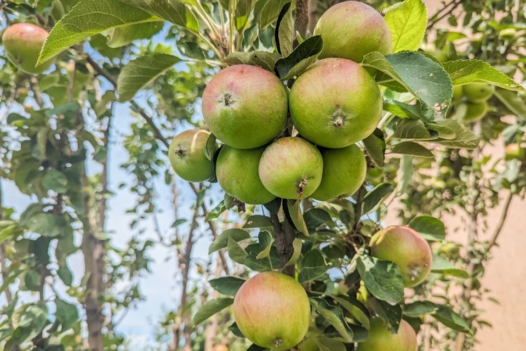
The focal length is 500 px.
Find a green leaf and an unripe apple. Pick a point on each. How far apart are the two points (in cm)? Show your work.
Green leaf: at (415, 79), depth ~ 34.2 cm
Unripe apple: at (335, 103), depth ~ 34.8 cm
Difference in the image plane ~ 5.6 cm
Depth difference = 34.8 - 34.2 = 0.6 cm
Distance = sqrt(difference in the image plane**2 + depth difference**2) = sqrt(5.6**2 + 0.6**2) = 5.6 cm
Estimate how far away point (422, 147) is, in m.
0.45
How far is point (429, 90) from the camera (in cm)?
33.7
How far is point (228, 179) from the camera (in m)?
0.39
